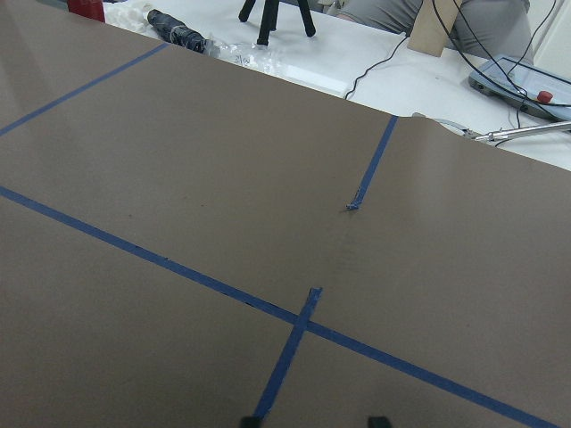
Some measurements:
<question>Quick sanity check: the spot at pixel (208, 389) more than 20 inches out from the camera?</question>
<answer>No</answer>
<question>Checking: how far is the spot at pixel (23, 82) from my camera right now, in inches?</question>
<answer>22.0 inches</answer>
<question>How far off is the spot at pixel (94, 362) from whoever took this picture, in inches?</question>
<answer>11.9 inches</answer>
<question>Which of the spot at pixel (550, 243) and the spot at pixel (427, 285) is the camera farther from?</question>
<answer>The spot at pixel (550, 243)</answer>
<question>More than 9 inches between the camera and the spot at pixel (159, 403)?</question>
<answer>Yes</answer>
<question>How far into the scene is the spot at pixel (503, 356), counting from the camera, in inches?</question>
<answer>13.8 inches</answer>
